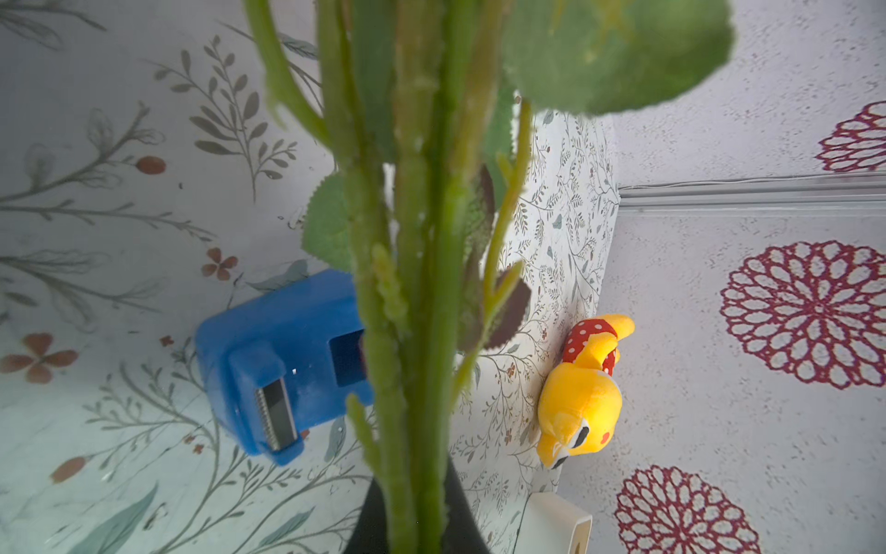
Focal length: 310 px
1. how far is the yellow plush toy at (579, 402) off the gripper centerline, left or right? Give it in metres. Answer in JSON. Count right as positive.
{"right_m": 0.175}
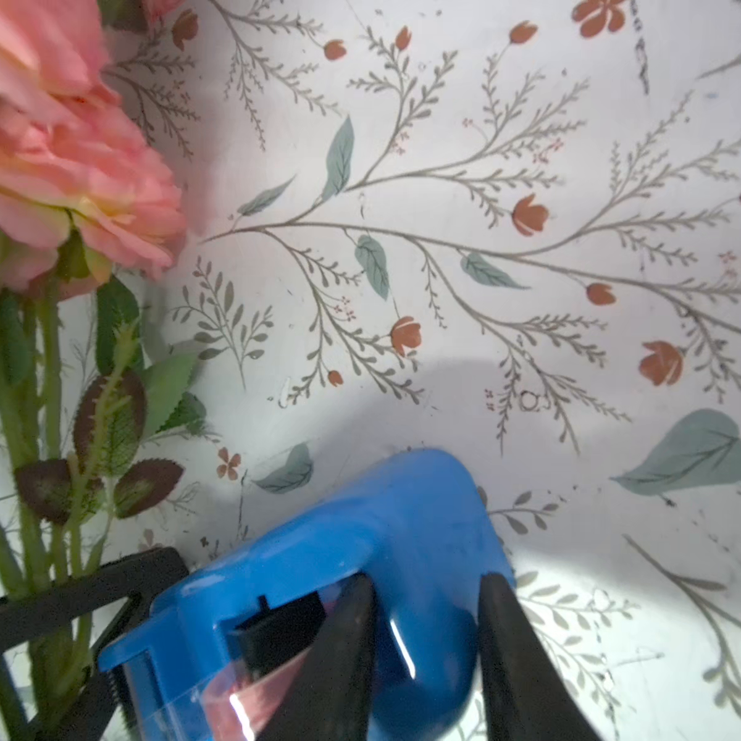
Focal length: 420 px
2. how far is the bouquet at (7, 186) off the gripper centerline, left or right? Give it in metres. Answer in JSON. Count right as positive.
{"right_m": -0.115}
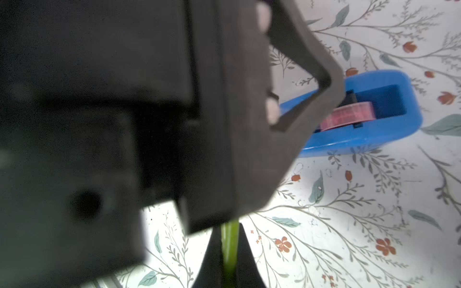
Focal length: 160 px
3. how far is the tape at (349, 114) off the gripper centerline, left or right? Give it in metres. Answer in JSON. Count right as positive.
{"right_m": 0.092}
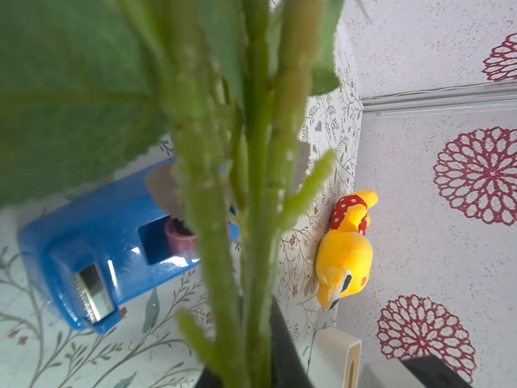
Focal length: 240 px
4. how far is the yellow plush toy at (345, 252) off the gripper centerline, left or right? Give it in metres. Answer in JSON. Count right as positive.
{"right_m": 0.134}
